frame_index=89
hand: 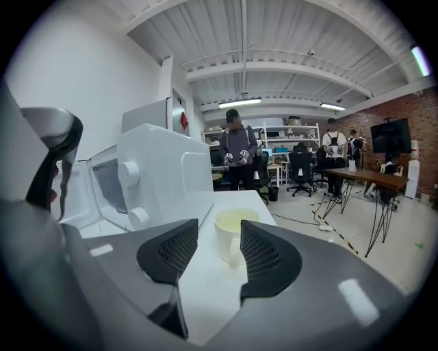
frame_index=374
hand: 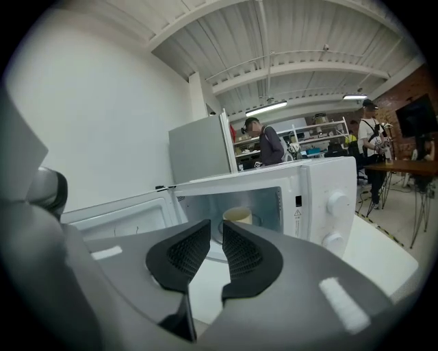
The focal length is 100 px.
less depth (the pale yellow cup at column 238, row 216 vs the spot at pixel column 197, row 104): The pale yellow cup at column 238, row 216.
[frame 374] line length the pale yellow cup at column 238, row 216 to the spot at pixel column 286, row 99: 3.85 m.
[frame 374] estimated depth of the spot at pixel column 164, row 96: 0.96 m.
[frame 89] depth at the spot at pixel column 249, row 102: 2.35 m.
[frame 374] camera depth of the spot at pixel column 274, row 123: 3.36 m.
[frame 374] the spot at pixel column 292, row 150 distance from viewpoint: 1.45 m.
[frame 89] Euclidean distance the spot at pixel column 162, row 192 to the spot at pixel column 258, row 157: 1.74 m.
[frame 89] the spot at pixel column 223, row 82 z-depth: 2.08 m.
